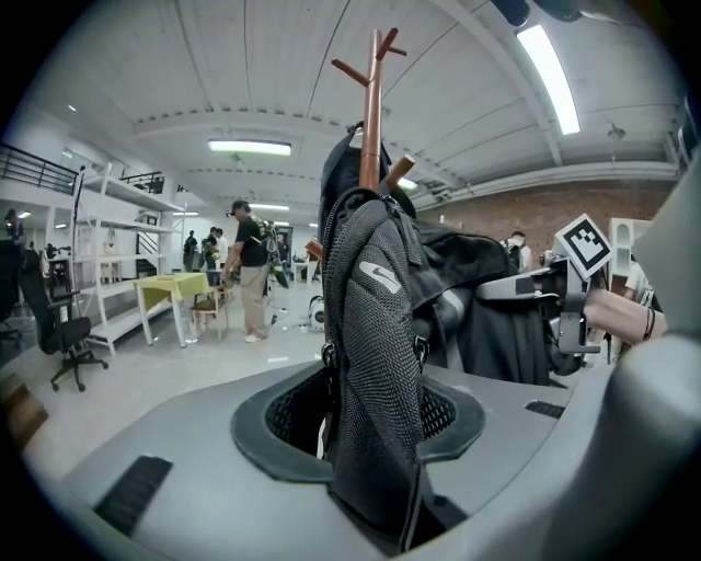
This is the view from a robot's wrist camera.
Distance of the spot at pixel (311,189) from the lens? approximately 4.01 m
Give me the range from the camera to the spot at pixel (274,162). approximately 2.72 m
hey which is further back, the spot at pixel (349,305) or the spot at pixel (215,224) the spot at pixel (215,224)
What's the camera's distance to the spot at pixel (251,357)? approximately 1.62 m
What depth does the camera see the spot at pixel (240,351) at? approximately 1.68 m
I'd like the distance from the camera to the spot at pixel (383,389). approximately 0.07 m
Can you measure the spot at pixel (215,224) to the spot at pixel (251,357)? approximately 4.66 m
